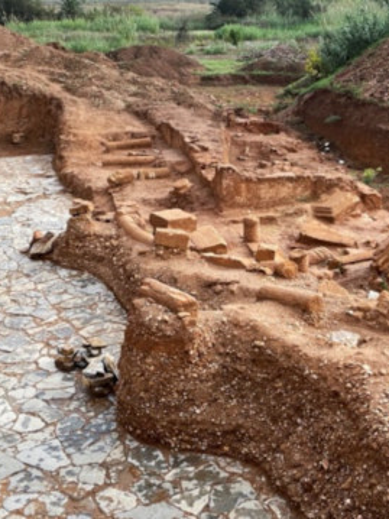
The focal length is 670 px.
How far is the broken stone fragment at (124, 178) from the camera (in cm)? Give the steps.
Opposite edges: (107, 181), (137, 173)
Real span ~ 40.3 cm
Span in the image = sqrt((137 - 107)**2 + (181 - 173)**2) = 31 px
Depth = focal length * real span / span in the image = 670 * 40.3 / 31 = 871.0 cm
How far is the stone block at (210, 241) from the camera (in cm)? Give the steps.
Opposite edges: (189, 242), (226, 242)
Real span ~ 34.6 cm
Span in the image = 226 - 189 = 37 px
Depth = focal length * real span / span in the image = 670 * 34.6 / 37 = 626.5 cm
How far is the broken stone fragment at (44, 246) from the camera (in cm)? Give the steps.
Opposite edges: (49, 231), (35, 258)
Real span ~ 32.5 cm
Span in the image = sqrt((49 - 35)**2 + (258 - 231)**2) = 30 px
Depth = focal length * real span / span in the image = 670 * 32.5 / 30 = 725.8 cm
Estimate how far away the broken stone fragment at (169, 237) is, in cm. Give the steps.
Opposite edges: (153, 236), (189, 241)
Real span ~ 33.0 cm
Span in the image = sqrt((189 - 153)**2 + (241 - 236)**2) = 36 px
Depth = focal length * real span / span in the image = 670 * 33.0 / 36 = 614.2 cm
